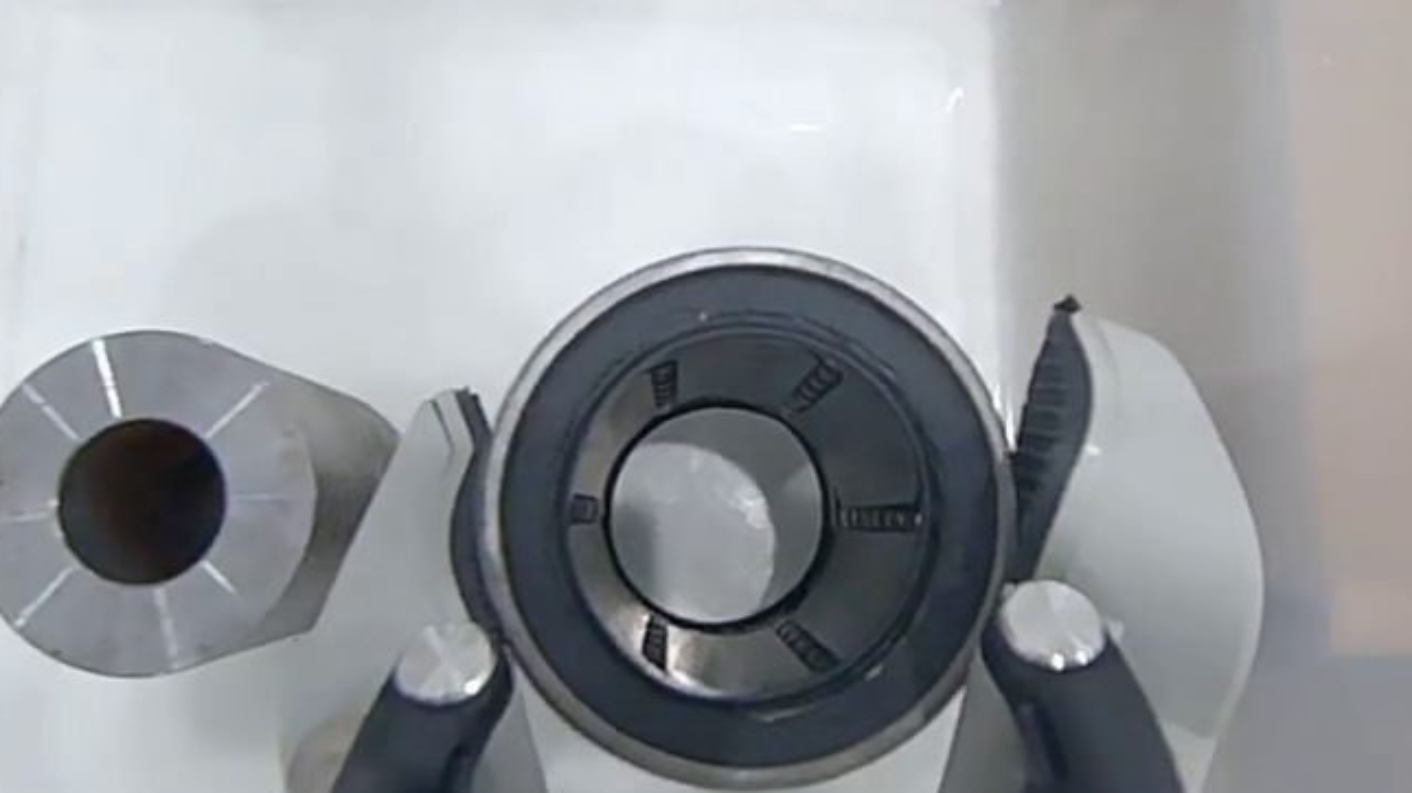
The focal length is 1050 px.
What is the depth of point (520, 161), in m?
0.171
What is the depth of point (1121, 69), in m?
0.147
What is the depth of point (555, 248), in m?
0.170
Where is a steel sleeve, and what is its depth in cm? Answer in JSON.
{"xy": [137, 529], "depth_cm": 11.8}
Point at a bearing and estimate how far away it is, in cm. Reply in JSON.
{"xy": [748, 684], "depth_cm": 9.7}
